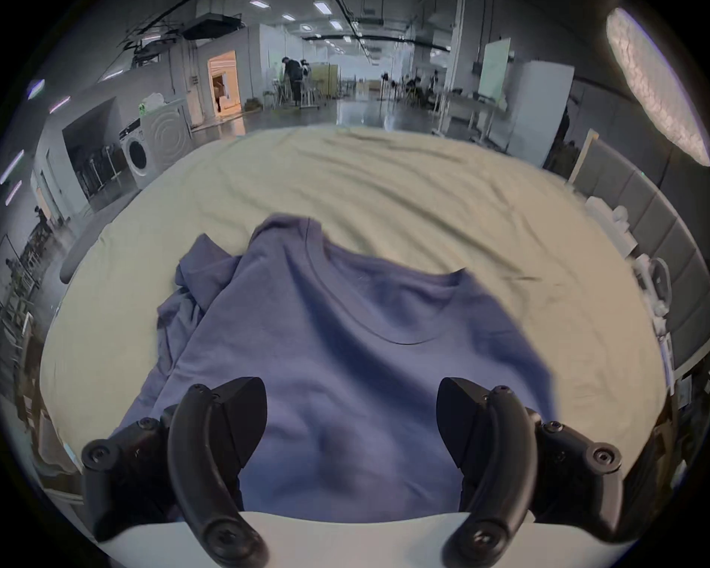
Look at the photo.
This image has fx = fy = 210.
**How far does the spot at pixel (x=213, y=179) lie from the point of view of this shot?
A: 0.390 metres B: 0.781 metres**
A

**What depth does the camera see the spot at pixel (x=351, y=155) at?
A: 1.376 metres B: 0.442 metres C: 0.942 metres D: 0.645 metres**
B

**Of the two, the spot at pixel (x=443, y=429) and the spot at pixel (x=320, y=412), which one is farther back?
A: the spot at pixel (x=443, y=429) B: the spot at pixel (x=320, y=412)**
B

